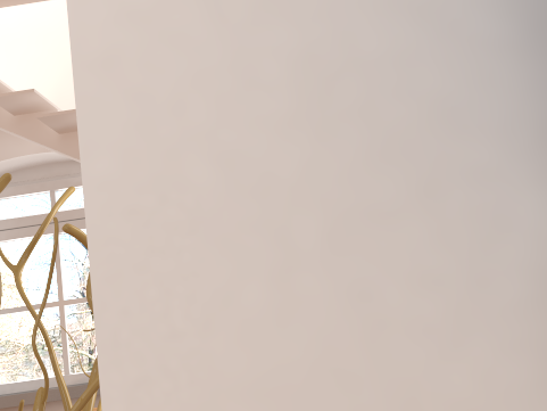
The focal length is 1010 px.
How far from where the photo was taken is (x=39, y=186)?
26.0 ft

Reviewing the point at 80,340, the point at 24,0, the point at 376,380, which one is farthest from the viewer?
the point at 80,340

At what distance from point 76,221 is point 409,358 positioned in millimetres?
7241

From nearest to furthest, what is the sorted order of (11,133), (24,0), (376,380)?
(376,380), (24,0), (11,133)

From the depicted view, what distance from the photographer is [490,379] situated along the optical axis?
0.76 metres

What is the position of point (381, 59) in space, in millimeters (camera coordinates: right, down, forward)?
(88, -119, 814)

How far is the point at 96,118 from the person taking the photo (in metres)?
0.83

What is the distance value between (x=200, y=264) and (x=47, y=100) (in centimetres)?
615

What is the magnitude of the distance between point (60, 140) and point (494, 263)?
20.8ft

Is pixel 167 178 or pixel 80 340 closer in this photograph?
pixel 167 178

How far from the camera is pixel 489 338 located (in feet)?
2.52

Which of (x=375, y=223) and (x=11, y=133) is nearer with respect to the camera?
(x=375, y=223)

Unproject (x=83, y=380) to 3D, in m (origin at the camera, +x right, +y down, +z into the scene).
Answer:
(-1.40, 1.29, 7.63)

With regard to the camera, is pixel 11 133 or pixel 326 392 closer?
pixel 326 392

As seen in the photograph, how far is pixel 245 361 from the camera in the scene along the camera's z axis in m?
0.79

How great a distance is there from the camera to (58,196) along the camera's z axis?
384 inches

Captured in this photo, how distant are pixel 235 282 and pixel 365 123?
0.16m

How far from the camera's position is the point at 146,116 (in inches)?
32.7

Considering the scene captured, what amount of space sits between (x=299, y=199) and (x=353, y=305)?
0.09 meters

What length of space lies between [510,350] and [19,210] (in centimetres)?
936

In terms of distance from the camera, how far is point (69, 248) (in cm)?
965

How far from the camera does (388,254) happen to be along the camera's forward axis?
788mm

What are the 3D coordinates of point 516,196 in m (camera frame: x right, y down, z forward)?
(0.19, -0.01, 0.78)
